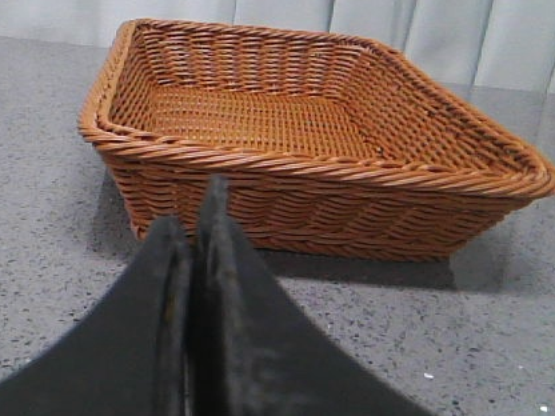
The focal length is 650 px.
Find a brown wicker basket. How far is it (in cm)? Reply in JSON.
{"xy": [307, 178], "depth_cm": 30.0}
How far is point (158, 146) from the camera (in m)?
0.293
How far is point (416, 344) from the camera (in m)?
0.287
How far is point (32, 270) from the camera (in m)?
0.311
